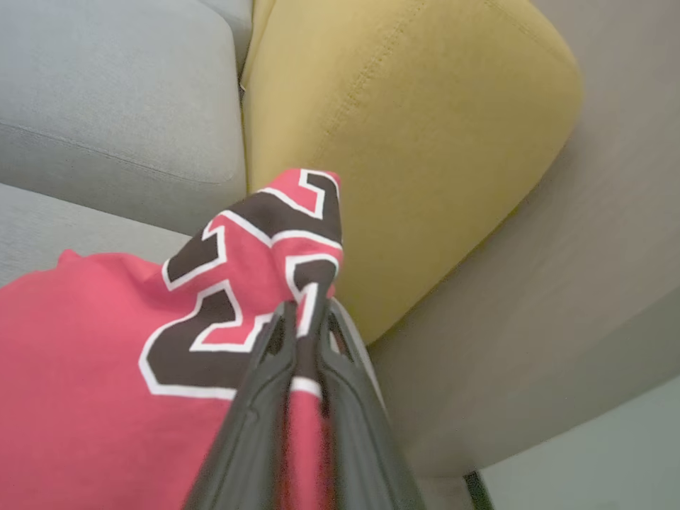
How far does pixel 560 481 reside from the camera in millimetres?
567

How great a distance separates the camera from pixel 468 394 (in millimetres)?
469

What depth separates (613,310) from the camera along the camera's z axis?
37.1cm

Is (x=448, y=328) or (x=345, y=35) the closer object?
(x=345, y=35)

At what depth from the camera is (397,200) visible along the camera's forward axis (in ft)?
1.411

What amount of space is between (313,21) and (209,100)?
0.765ft

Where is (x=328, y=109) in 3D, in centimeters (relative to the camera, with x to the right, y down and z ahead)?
(-1.3, -15.6, 38.8)

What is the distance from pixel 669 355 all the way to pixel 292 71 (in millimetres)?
611

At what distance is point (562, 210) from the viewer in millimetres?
446

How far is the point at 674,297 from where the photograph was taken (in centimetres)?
34.2

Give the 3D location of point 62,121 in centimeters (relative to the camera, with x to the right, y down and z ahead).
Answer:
(-32.6, -15.9, 38.5)

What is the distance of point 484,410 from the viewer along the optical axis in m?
0.452

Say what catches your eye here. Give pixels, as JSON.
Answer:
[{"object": "red jersey", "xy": [83, 354]}]

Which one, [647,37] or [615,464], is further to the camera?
[615,464]

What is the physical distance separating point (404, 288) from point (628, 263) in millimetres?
256

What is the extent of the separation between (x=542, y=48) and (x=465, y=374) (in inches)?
15.18

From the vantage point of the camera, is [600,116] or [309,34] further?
[309,34]

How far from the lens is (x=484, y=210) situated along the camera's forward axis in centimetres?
46.3
